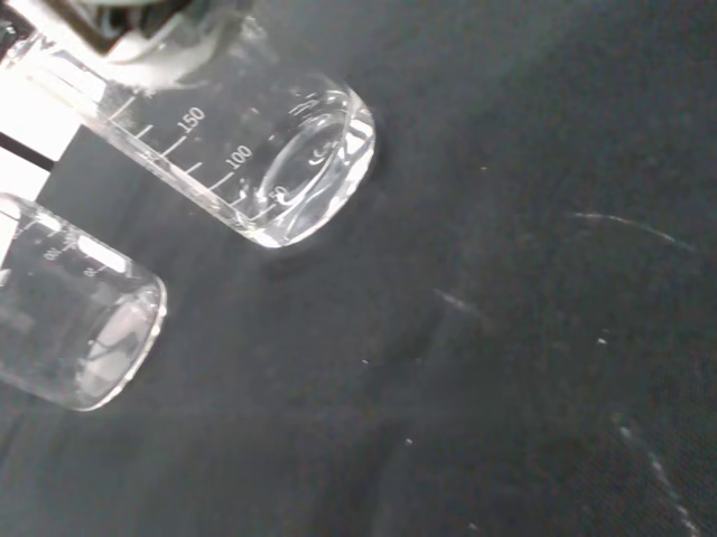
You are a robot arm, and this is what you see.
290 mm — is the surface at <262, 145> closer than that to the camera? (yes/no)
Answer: Yes
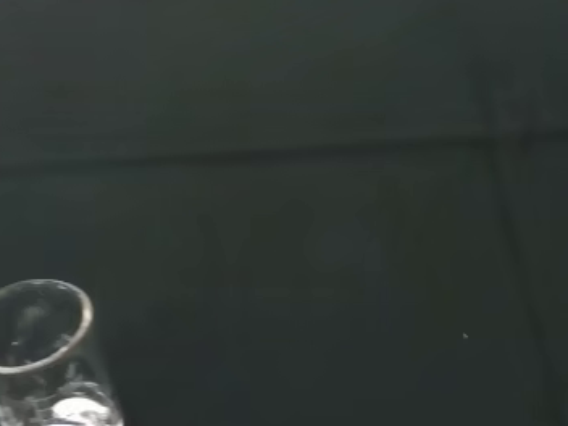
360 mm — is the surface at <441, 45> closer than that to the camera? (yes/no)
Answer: No
